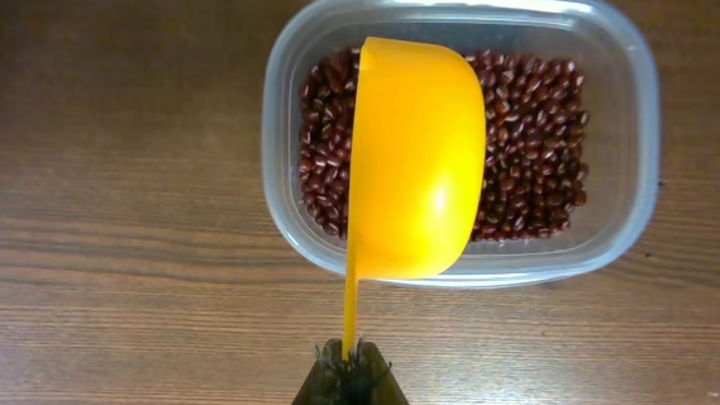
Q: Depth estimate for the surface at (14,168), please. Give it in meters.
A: 0.229
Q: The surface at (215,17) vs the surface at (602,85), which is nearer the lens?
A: surface at (602,85)
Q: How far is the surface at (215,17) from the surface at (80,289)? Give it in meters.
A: 0.174
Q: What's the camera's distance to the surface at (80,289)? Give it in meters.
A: 0.229
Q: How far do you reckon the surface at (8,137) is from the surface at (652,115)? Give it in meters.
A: 0.325
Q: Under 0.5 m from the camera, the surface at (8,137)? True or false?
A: true
